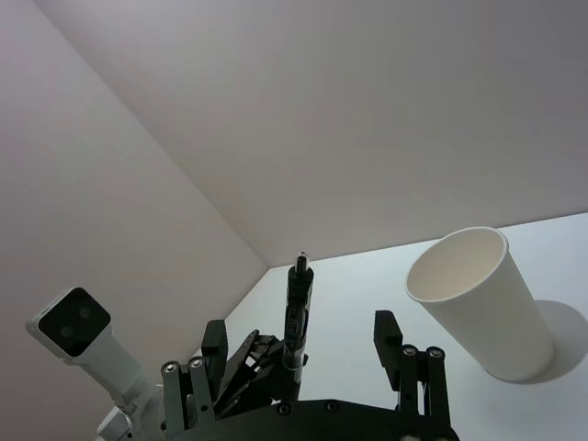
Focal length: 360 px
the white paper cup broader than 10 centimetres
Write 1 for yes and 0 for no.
0

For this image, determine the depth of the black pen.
16.6 centimetres

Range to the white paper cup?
26.6 centimetres

